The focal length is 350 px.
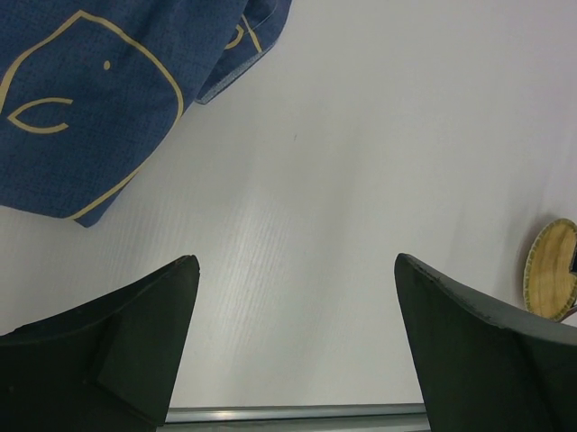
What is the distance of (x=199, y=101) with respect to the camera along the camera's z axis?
0.29 metres

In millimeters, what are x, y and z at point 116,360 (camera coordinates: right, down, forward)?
(-42, 34, 83)

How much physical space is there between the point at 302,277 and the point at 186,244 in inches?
4.89

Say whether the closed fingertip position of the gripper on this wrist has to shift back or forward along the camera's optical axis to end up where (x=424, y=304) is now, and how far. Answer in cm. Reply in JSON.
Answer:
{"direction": "back", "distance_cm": 3.5}

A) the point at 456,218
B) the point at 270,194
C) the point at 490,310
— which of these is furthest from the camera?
the point at 456,218

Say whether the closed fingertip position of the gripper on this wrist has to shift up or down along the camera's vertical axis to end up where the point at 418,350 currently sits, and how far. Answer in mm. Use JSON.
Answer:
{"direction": "down", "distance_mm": 27}

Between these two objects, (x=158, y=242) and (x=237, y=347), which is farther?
(x=237, y=347)

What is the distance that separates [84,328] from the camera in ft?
0.24

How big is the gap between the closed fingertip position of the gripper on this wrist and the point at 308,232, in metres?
0.21

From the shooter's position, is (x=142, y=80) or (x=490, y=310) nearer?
(x=490, y=310)

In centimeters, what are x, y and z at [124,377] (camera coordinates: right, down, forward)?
(-4.2, 4.0, 8.7)

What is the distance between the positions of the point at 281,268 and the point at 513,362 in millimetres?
290

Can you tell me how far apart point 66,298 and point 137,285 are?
0.682ft

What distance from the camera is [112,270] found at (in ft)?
0.91

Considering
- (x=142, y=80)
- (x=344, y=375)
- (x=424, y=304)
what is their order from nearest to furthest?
1. (x=424, y=304)
2. (x=142, y=80)
3. (x=344, y=375)

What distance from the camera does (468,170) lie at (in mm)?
467

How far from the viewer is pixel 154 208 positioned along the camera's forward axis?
288mm

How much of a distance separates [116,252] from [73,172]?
2.69 inches

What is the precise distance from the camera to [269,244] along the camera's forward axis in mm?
342

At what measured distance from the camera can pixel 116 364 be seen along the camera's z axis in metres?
0.08

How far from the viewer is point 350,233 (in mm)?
386

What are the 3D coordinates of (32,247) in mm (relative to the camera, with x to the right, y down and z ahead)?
(-189, 22, 253)

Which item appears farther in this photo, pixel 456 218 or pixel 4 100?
pixel 456 218

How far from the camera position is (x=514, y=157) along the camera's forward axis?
0.52m

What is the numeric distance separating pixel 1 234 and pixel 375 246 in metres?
0.34

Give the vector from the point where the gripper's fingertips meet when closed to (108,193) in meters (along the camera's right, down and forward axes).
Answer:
(-0.139, -0.037, 0.113)

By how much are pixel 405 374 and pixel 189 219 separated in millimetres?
348
